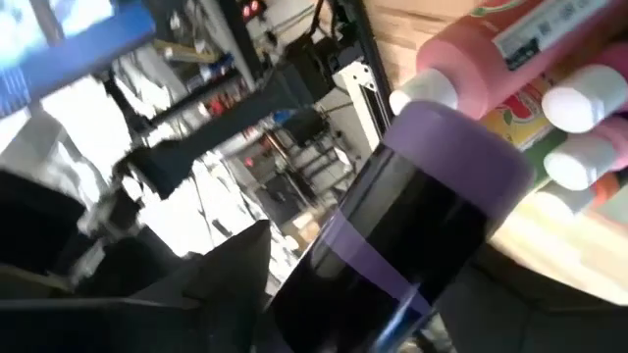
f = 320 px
The sideways correction needed to align the end effector with the pink-red bottle at pixel 491,49 is 7.0 centimetres to the right.
The sideways correction needed to align the end effector with the purple paint bottle at pixel 412,235 is 1.2 centimetres to the right.
The forward offset of the pink-red bottle at pixel 491,49 from the gripper's fingertips along the gripper's axis is 6.1 centimetres.
In gripper coordinates, the vertical delta from the gripper's pointing axis to the pink-red bottle at pixel 491,49 is 6.2 centimetres up.
